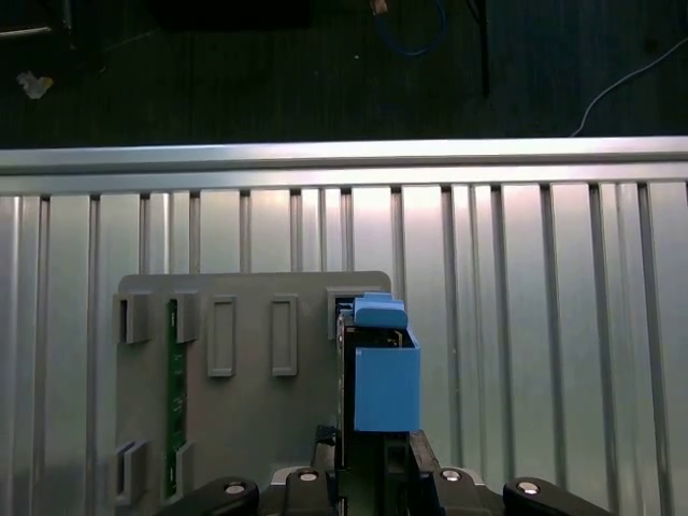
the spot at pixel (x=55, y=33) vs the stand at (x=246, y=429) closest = the stand at (x=246, y=429)
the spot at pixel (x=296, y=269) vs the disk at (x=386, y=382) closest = the disk at (x=386, y=382)
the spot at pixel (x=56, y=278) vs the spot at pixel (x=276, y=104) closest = the spot at pixel (x=56, y=278)
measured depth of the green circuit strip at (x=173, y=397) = 30 cm
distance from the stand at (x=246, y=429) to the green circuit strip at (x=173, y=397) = 6 cm
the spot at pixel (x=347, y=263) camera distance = 33 cm
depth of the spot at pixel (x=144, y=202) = 33 cm
